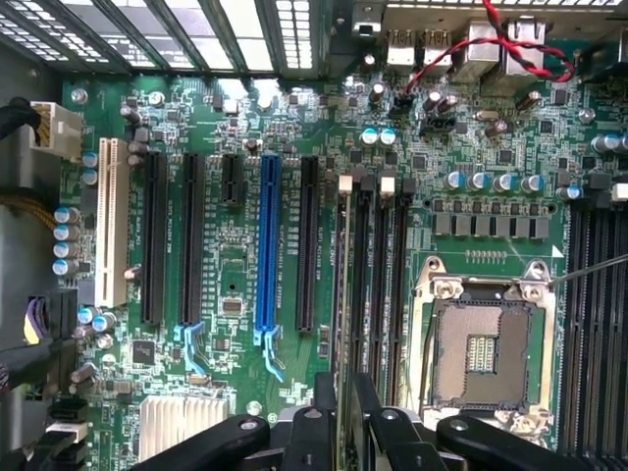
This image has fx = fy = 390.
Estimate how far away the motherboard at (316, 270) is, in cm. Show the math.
Physical span ≈ 26.9 cm
Edges: (59, 273), (565, 269)
Apparent span = √((565 - 59)² + (273 - 269)²) = 506 px
Distance = focal length · physical span / apparent span = 390 · 26.9 / 506 = 20.7 cm
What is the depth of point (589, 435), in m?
0.206
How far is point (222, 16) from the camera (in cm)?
15.0
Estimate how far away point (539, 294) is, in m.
0.200
